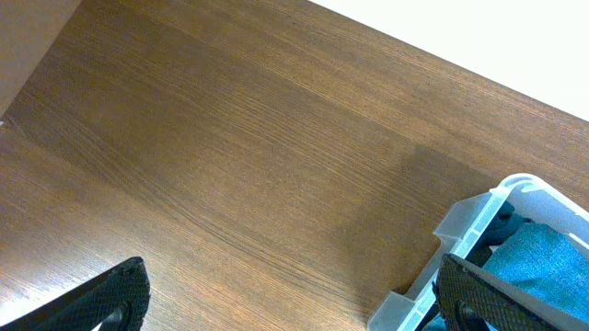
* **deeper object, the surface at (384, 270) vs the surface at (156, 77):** surface at (156, 77)
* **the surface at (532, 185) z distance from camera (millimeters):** 314
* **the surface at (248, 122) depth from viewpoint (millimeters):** 482
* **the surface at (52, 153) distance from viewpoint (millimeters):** 483
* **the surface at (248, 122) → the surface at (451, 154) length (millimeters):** 321
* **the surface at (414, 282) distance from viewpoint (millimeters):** 426
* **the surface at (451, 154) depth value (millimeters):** 461
